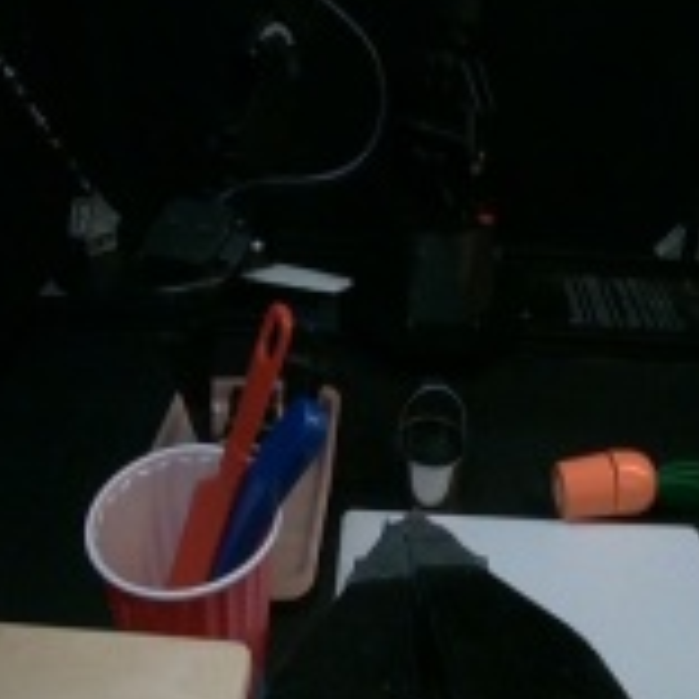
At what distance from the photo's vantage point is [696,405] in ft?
1.997

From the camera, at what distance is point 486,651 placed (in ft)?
0.295

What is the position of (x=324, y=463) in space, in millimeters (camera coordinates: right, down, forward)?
(-19, 67, 539)

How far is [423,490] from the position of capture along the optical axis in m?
0.511

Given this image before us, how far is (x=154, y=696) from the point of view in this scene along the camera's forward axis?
10.62 inches

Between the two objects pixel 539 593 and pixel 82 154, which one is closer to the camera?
pixel 539 593

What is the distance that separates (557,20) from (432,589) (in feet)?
2.433

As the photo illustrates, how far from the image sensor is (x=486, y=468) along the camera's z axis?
1.784 feet

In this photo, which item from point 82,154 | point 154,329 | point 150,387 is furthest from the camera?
point 82,154

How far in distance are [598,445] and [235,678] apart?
0.390 meters

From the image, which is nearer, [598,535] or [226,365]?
[598,535]

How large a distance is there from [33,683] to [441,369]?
0.441 meters

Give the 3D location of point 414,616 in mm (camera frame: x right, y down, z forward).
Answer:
(10, 32, 107)

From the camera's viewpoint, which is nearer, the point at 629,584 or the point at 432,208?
the point at 629,584

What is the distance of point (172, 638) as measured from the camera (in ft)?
0.960

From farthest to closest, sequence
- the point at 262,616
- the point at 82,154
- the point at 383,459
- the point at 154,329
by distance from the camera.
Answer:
the point at 82,154
the point at 154,329
the point at 383,459
the point at 262,616

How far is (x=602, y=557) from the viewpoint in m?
0.466

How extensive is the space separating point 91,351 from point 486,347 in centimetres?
38.9

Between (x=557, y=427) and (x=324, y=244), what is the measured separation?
372 millimetres

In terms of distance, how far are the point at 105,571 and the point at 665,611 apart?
1.120 ft

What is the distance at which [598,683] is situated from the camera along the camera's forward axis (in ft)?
0.259

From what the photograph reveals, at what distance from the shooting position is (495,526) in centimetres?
49.1

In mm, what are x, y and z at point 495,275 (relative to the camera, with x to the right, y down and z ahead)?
(150, -56, 714)
